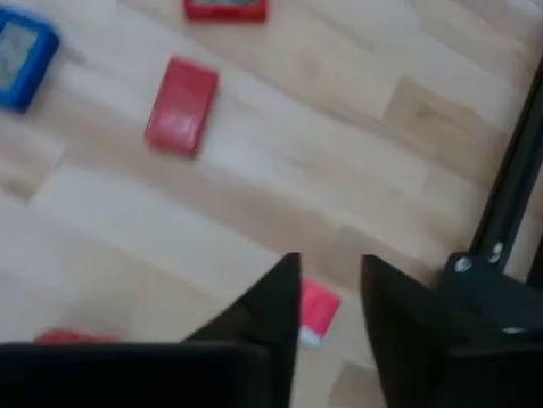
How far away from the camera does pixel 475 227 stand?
0.28 metres

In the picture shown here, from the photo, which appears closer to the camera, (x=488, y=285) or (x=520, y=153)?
(x=488, y=285)

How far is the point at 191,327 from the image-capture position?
0.826 feet

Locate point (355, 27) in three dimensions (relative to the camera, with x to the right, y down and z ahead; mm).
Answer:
(69, -144, 298)

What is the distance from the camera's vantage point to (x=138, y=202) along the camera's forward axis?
26.0cm

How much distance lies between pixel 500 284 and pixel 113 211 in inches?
10.85

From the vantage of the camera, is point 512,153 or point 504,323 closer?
point 504,323

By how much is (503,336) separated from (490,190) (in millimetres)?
273

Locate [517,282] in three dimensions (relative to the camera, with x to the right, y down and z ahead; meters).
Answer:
(0.177, 0.056, 0.252)

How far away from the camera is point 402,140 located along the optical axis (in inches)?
11.33

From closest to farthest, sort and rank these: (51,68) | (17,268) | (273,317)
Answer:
(273,317) → (17,268) → (51,68)

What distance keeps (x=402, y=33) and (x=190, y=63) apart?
0.578ft

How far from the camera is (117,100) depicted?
269mm

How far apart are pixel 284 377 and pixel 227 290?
19.1cm

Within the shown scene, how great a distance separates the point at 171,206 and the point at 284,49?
0.15 meters

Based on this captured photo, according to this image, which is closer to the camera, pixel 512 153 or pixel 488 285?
pixel 488 285

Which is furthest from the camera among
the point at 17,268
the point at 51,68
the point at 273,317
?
the point at 51,68

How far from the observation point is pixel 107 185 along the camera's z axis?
0.26 m

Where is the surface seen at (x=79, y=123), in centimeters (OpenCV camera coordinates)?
(-13.2, -5.5, 26.4)

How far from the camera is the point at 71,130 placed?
26.3 centimetres

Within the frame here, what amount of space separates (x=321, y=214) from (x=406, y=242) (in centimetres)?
7.0

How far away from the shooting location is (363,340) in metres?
0.26

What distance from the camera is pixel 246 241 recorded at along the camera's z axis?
0.26 m
